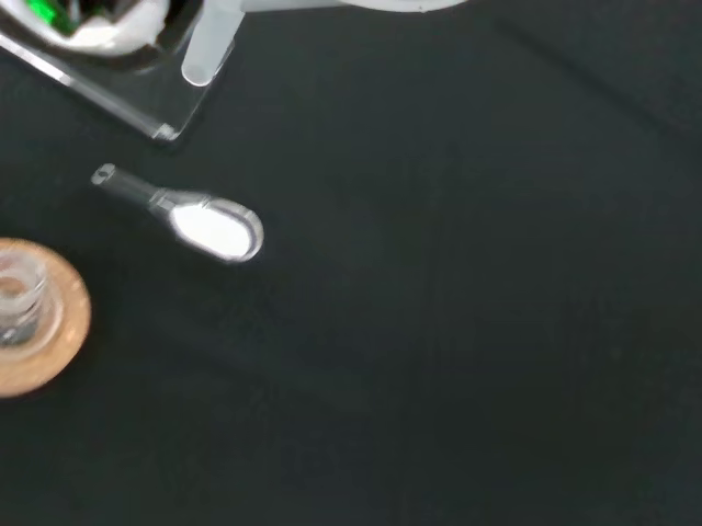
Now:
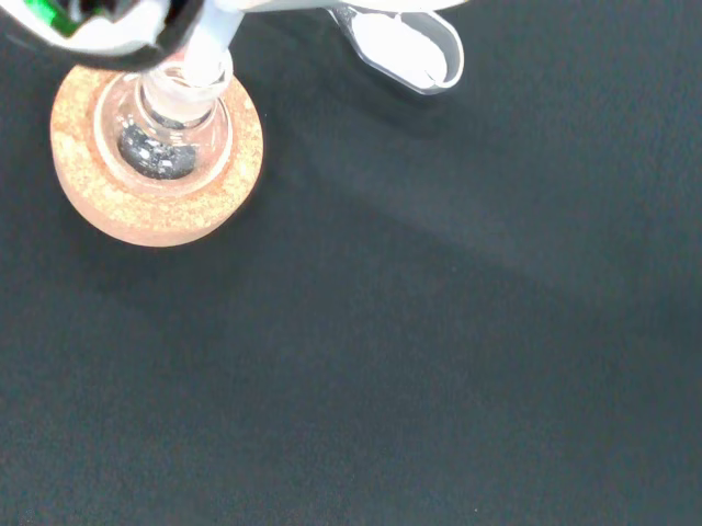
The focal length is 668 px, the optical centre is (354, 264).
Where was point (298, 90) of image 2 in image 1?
[126, 265]
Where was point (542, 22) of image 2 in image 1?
[329, 202]
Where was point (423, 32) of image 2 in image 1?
[230, 216]
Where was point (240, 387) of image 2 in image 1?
[68, 507]
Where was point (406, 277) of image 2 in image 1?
[214, 407]
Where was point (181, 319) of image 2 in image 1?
[19, 454]
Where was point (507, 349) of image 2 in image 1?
[298, 459]
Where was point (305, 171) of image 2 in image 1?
[130, 328]
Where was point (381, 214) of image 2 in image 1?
[193, 357]
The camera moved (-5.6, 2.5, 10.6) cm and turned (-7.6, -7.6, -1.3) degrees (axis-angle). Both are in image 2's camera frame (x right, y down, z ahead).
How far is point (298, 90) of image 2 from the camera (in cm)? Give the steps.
In image 1: (126, 265)
Lens distortion: small
With the camera's turn undone = (126, 265) rotated by (7.6, 7.6, 1.3) degrees = (221, 173)
Parallax in y = 173 - 90 = 83 px
Pixels from centre = 173 - 264 = -91 px
Depth = (focal length * move down - pixels from centre * move ahead) / parallax = (668 * 2.5 - (-91) * 10.6) / 83 = (1670 - (-964.6)) / 83 = 2634.6 / 83 = 31.7 cm
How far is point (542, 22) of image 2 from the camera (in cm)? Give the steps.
In image 1: (329, 202)
Lens distortion: small
With the camera's turn undone = (329, 202) rotated by (7.6, 7.6, 1.3) degrees = (421, 111)
Parallax in x = 421 - 542 = -121 px
Pixels from centre = 421 - 354 = 67 px
Depth = (focal length * move right - pixels from centre * move ahead) / parallax = (668 * (-5.6) - 67 * 10.6) / (-121) = (-3740.8 - 710.2) / (-121) = -4451 / (-121) = 36.8 cm
